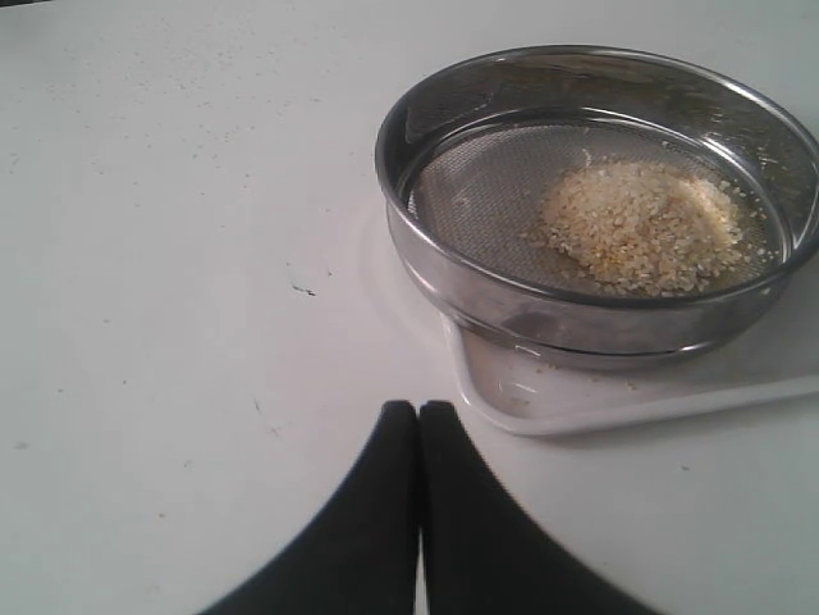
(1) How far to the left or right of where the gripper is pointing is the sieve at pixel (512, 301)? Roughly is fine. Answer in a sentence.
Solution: Measured sideways from the fingers, the position of the sieve at pixel (512, 301) is 4 centimeters right.
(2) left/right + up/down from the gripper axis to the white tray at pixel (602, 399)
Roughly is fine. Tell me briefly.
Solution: The gripper should go 8 centimeters right and 7 centimeters down.
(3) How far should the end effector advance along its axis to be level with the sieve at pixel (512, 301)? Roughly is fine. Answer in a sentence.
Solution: The axial distance from the jaws to the sieve at pixel (512, 301) is 13 centimeters.
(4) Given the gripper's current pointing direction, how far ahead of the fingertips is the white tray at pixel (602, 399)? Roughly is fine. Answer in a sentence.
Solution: Along the gripper's pointing direction, the white tray at pixel (602, 399) lies ahead of the fingertips by 13 centimeters.
